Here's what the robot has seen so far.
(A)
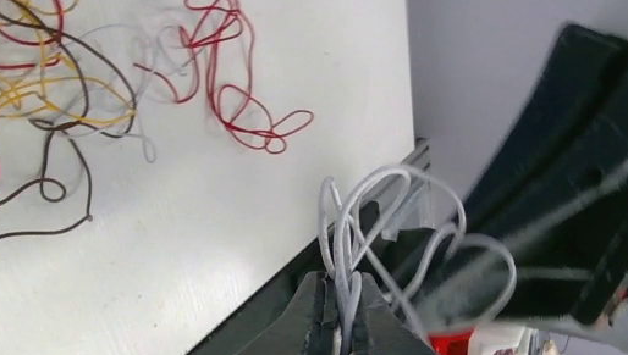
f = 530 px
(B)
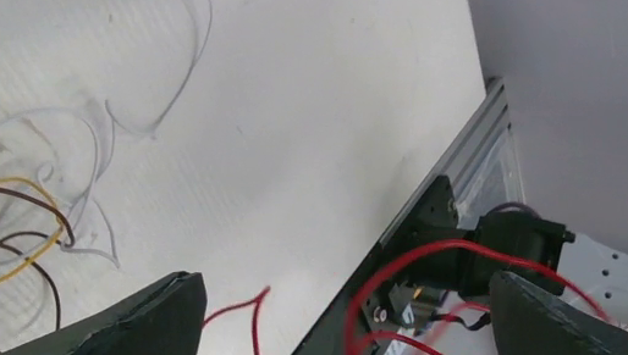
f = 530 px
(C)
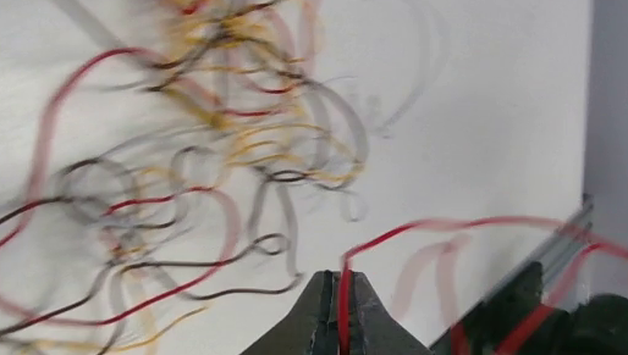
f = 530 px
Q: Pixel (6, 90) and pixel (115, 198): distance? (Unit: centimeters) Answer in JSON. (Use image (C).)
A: {"answer_cm": 5.9}
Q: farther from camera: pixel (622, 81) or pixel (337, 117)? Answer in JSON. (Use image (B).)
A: {"answer": "pixel (622, 81)"}
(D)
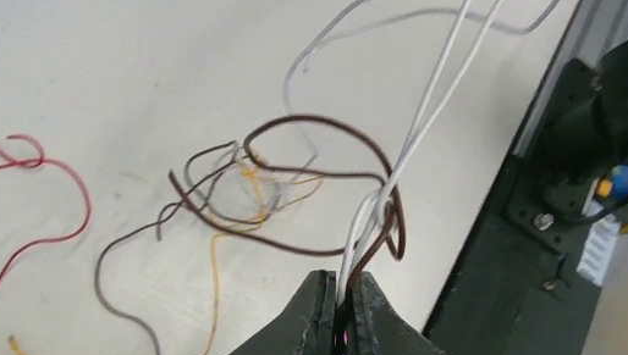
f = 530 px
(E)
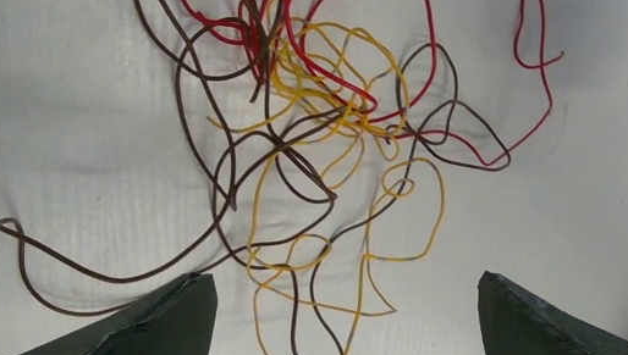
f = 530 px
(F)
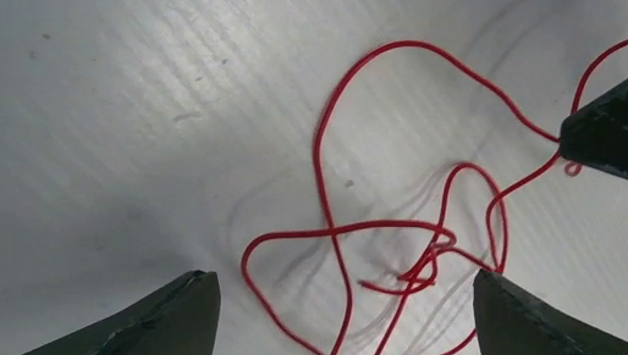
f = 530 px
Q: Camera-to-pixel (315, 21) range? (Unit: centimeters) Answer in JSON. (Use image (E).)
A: {"answer_cm": 24.9}
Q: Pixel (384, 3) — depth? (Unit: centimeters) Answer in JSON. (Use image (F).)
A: {"answer_cm": 16.7}
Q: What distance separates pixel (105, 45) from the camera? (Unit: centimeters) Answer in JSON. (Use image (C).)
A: {"answer_cm": 22.8}
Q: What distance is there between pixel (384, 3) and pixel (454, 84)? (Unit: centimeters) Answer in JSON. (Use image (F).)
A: {"answer_cm": 3.8}
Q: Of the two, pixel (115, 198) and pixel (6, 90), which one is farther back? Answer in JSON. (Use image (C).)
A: {"answer": "pixel (115, 198)"}
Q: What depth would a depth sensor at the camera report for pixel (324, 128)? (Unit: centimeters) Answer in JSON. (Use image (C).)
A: {"answer_cm": 32.7}
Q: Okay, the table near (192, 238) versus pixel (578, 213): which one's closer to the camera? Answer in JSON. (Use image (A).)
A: {"answer": "pixel (578, 213)"}
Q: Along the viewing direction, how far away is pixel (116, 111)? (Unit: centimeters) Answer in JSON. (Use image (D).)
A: {"answer_cm": 38.0}
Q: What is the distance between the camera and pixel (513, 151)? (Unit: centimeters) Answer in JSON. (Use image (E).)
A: {"answer_cm": 34.4}
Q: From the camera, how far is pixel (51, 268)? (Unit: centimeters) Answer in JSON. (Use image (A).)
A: {"answer_cm": 32.3}
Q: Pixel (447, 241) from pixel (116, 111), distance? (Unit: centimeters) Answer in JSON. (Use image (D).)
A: {"answer_cm": 26.3}
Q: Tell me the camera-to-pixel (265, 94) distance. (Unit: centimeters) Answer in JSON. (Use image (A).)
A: {"answer_cm": 48.6}
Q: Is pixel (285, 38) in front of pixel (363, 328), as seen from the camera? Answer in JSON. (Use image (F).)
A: {"answer": true}
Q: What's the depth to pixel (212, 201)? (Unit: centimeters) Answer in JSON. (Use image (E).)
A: {"answer_cm": 25.0}
